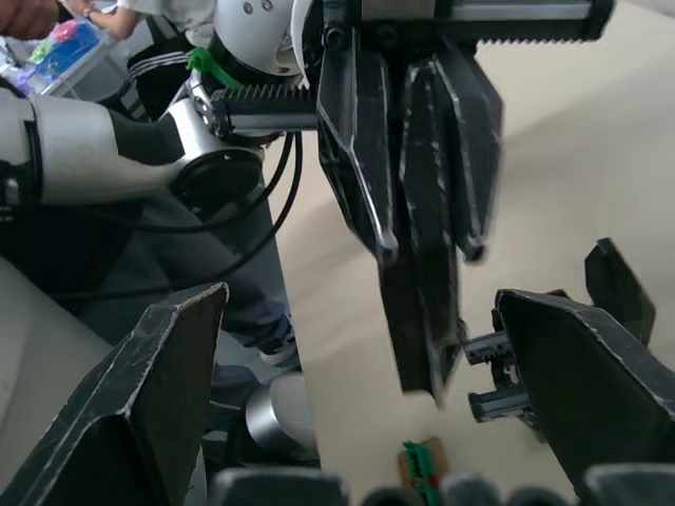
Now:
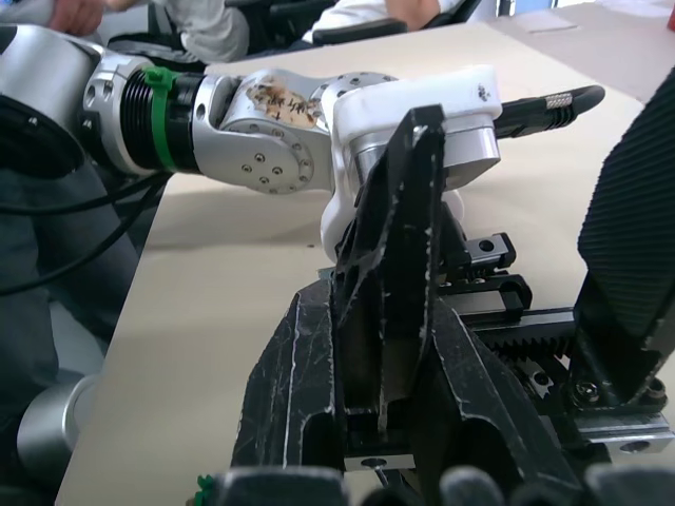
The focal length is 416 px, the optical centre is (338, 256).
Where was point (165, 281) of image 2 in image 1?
[317, 313]
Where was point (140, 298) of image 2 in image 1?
[307, 330]
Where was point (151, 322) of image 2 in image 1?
[323, 345]
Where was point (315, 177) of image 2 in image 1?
hidden
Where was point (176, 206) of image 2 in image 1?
[294, 247]
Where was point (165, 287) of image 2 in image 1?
[319, 317]
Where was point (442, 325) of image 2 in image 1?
on the gripper
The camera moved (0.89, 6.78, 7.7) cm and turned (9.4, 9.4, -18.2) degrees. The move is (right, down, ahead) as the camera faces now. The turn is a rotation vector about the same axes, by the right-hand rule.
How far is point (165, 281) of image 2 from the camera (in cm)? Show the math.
Same point in image 1: (317, 313)
Lens distortion: small
Without the rotation = (317, 313) rotated by (-9.4, -9.4, 18.2) degrees = (217, 365)
Parallax in y = 365 - 281 = 84 px
Pixels from centre = 365 - 256 = 109 px
Depth = (focal length × move down - pixels from centre × move ahead) / parallax = (416 × 6.78 - 109 × 7.7) / 84 = (2820.48 - 839.3) / 84 = 1981.18 / 84 = 23.6 cm
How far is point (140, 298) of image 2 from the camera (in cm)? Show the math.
Same point in image 1: (307, 330)
Lens distortion: small
Without the rotation = (307, 330) rotated by (-9.4, -9.4, 18.2) degrees = (200, 380)
Parallax in y = 380 - 298 = 82 px
Pixels from centre = 380 - 256 = 124 px
Depth = (focal length × move down - pixels from centre × move ahead) / parallax = (416 × 6.78 - 124 × 7.7) / 82 = (2820.48 - 954.8) / 82 = 1865.68 / 82 = 22.8 cm
